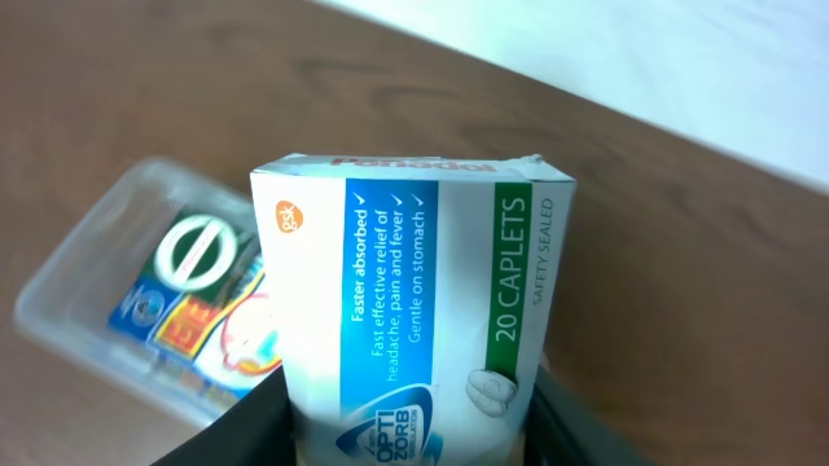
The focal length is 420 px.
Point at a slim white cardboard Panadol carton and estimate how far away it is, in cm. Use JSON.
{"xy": [412, 241], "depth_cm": 6.5}
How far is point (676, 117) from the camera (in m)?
0.45
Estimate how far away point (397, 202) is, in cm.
6.4
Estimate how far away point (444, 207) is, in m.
0.06
